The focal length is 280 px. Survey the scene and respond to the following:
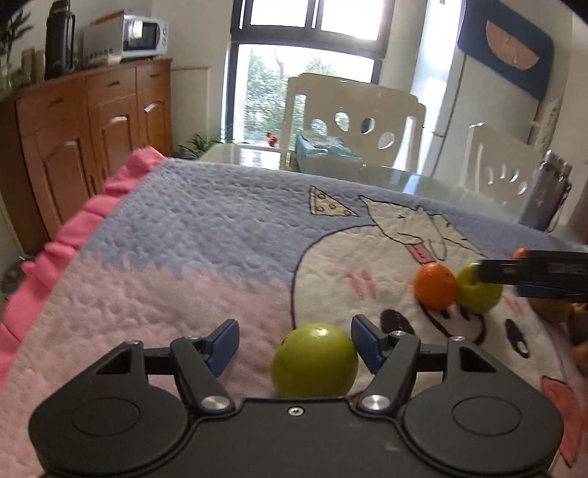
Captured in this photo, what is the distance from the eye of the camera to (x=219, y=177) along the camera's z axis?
0.317 metres

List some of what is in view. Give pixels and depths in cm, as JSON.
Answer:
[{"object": "fleece blanket", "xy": [176, 264], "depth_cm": 20.2}]

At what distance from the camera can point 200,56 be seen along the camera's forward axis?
1382 mm

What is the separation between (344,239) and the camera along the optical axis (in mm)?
266

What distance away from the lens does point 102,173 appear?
3.345 ft

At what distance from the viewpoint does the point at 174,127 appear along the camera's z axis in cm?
167.5

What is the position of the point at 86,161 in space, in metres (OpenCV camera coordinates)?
(-0.911, -0.413, 0.880)

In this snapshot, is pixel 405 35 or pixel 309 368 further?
pixel 405 35

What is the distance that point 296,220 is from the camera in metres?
0.278

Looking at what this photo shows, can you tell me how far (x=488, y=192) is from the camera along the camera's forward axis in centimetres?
66.0

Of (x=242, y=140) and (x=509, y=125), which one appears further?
(x=242, y=140)

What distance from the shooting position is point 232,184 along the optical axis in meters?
0.312

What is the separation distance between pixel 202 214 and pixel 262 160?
253 millimetres

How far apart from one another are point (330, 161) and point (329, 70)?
1577 millimetres

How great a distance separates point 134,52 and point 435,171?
1.624 m

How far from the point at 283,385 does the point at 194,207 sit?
21.0 cm

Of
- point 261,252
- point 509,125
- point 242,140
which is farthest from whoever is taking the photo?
point 242,140

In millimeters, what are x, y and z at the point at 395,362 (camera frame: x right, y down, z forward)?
(31, 33, 77)
